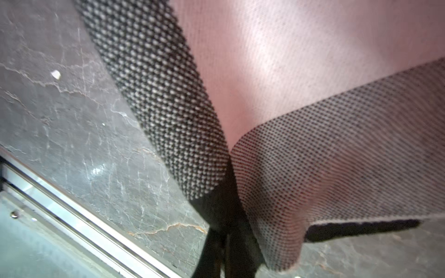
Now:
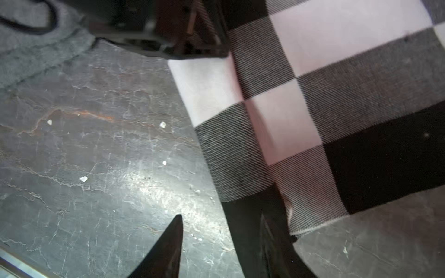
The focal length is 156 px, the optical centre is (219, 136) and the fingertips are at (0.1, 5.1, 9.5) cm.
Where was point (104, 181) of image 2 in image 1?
[82, 79]
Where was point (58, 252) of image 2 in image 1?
[58, 166]
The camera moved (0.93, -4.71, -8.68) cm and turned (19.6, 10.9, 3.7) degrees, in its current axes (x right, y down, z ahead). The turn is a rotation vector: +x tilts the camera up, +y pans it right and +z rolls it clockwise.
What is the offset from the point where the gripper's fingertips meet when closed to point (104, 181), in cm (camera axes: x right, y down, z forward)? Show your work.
In image 1: (82, 79)
Lens distortion: small
With the camera's turn undone = (82, 79) rotated by (-19.6, -10.9, -3.7) degrees = (28, 140)
Parallax in x = 28 - 104 = -76 px
Pixels from centre = 28 - 219 = -191 px
Depth = (focal length * move right - pixels from centre * move ahead) / parallax = (156 * 0.93 - (-191) * (-8.68)) / (-76) = (145.08 - 1657.88) / (-76) = -1512.8 / (-76) = 19.9 cm
Right of the camera: about -14.7 cm
Down from the camera: about 5.4 cm
Offset = (right, down, depth) - fingertips = (-14.7, 5.4, 19.9) - (0.1, 5.1, 9.5) = (-14.8, 0.3, 10.4) cm
Would closing now pinch that exact spot? no
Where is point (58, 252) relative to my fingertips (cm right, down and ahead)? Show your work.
In image 1: (58, 166)
Lens distortion: small
With the camera's turn undone = (58, 166) rotated by (-19.6, -10.9, -3.7) degrees = (-57, 267)
Parallax in x = -57 - 58 = -115 px
Pixels from centre = -57 - 219 = -276 px
Depth = (focal length * move right - pixels from centre * move ahead) / parallax = (156 * 0.93 - (-276) * (-8.68)) / (-115) = (145.08 - 2395.68) / (-115) = -2250.6 / (-115) = 19.6 cm
Right of the camera: about -20.2 cm
Down from the camera: about 13.6 cm
Offset = (right, down, depth) - fingertips = (-20.2, 13.6, 19.6) - (0.1, 5.1, 9.5) = (-20.3, 8.5, 10.1) cm
Would closing now pinch that exact spot? no
